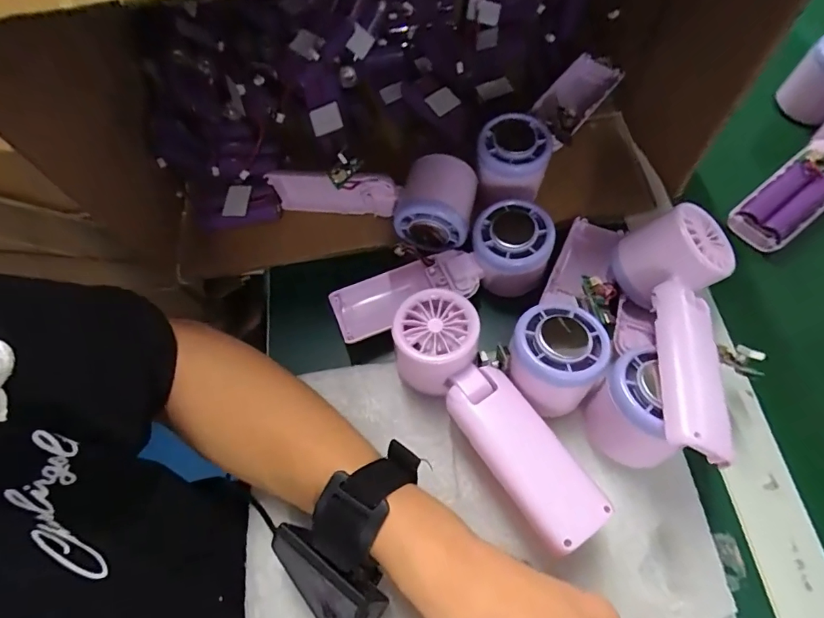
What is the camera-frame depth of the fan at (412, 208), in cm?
35.4
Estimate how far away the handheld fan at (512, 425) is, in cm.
28.1
